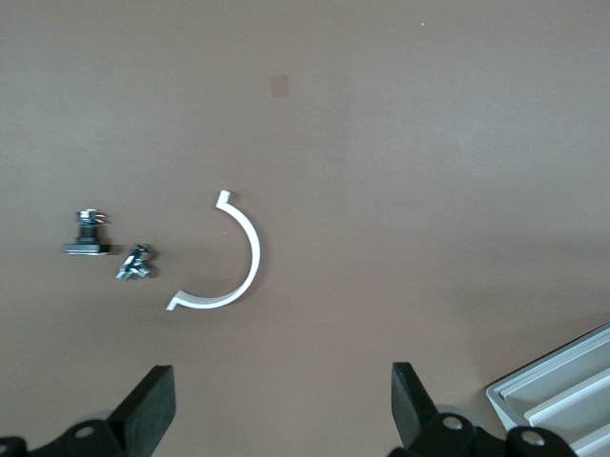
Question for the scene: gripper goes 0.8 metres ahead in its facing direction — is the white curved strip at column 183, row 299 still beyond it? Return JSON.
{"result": false}
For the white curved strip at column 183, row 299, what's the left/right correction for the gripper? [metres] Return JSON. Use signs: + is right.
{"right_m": -0.173}
